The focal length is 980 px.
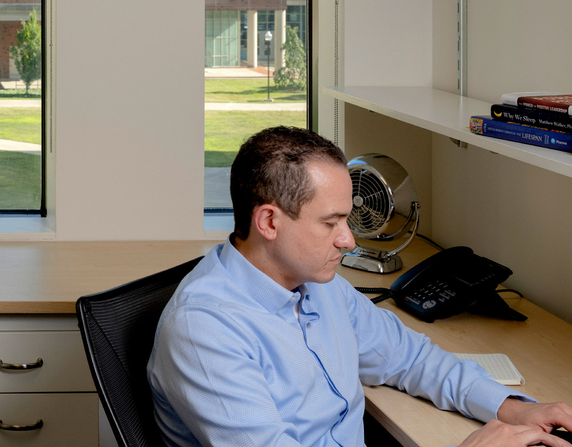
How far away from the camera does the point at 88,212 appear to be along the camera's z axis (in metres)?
3.07

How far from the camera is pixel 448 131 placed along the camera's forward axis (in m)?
2.18

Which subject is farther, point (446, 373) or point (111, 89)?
point (111, 89)

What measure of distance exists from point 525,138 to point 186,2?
4.78 ft

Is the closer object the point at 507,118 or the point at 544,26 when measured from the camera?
the point at 507,118

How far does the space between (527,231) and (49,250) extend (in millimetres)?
1389

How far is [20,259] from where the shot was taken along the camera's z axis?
110 inches

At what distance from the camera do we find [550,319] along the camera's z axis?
2441 mm

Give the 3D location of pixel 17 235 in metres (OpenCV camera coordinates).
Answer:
(-0.84, 0.04, 3.03)

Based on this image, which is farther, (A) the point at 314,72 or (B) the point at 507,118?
(A) the point at 314,72

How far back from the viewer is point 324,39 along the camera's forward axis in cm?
325

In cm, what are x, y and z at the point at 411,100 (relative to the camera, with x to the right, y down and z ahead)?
(35, -35, 278)

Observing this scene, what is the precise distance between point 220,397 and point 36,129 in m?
2.00

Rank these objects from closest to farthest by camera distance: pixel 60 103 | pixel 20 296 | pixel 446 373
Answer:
pixel 446 373
pixel 20 296
pixel 60 103

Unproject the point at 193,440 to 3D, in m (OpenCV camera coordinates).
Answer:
(-0.16, 0.37, 1.65)

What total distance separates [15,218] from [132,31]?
2.53ft

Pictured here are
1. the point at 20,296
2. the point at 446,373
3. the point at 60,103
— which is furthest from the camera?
the point at 60,103

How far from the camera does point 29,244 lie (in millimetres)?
2996

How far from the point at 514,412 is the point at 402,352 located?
275 millimetres

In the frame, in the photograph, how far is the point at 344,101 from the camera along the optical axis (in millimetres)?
3055

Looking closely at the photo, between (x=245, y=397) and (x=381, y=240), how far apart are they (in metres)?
1.37

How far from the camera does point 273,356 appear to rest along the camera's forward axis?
5.49 feet

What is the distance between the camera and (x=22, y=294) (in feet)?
7.91
